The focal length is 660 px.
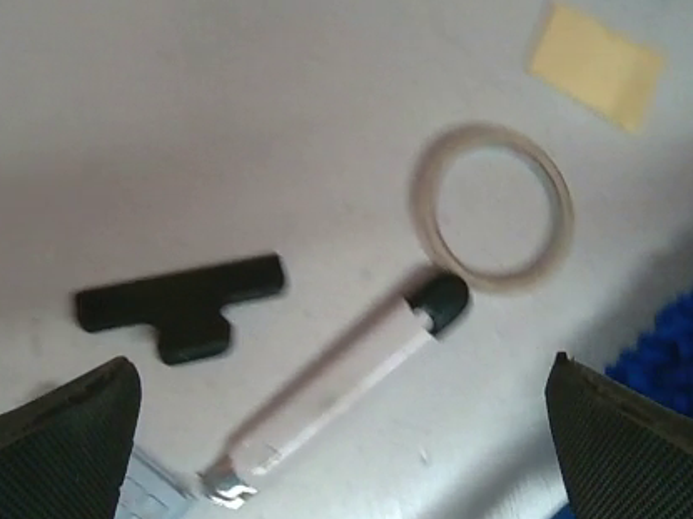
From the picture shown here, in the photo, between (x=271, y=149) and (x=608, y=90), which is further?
(x=608, y=90)

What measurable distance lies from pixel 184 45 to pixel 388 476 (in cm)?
24.5

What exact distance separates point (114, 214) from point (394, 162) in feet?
0.486

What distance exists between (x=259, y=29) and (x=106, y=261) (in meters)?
0.147

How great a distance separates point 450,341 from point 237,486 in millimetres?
133

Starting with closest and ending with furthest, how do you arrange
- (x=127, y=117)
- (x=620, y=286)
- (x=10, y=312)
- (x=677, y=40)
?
(x=10, y=312) → (x=127, y=117) → (x=620, y=286) → (x=677, y=40)

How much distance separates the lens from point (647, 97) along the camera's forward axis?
408mm

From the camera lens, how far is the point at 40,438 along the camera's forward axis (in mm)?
102

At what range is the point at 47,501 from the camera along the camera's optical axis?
0.103 meters

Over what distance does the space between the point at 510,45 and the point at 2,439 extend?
363mm

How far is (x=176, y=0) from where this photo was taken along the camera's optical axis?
346mm

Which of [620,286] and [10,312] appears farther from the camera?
[620,286]

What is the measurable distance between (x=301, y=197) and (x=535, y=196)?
0.136 m

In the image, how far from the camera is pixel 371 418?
33.5cm

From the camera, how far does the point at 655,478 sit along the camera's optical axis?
97 mm

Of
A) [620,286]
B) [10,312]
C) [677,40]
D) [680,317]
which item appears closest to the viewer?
[10,312]

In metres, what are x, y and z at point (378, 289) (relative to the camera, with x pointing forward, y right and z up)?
(0.347, 0.017, -0.016)

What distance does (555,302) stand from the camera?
37.1cm

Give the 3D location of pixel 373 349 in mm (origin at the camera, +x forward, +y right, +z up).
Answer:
(326, 13, -45)

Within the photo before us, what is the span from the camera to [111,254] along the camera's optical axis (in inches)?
12.49

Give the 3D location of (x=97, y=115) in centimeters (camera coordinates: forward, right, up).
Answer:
(32.7, -12.3, 7.0)

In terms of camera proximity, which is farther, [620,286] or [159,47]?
[620,286]

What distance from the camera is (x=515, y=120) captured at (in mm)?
384
